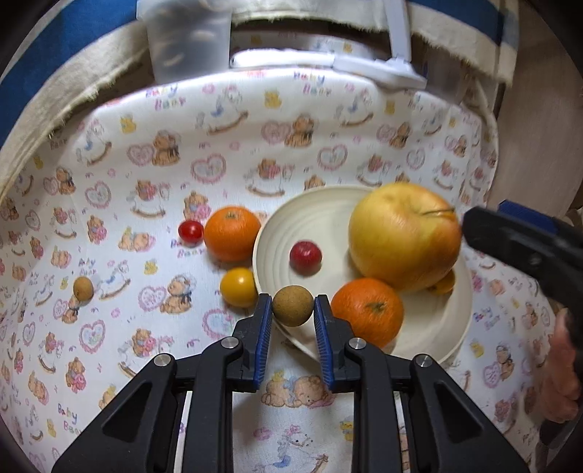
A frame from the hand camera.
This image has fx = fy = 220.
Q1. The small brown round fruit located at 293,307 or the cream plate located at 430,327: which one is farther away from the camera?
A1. the cream plate

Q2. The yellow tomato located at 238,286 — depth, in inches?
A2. 5.9 in

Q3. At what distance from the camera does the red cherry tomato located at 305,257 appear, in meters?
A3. 0.175 m

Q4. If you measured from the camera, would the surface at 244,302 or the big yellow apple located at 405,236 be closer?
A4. the big yellow apple located at 405,236

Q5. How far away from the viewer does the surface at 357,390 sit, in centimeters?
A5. 6.0 cm

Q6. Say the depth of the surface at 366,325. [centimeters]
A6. 11.7 cm

